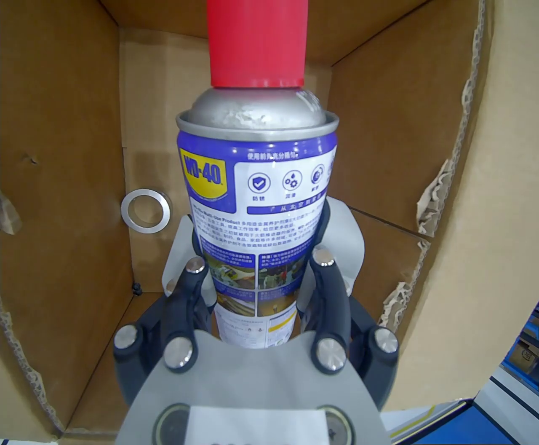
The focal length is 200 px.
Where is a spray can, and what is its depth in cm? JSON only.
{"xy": [256, 169], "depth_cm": 6.2}
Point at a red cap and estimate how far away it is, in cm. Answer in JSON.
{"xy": [256, 43], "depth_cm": 5.6}
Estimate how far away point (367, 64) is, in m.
0.163
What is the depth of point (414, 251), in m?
0.122
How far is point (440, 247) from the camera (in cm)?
11.1
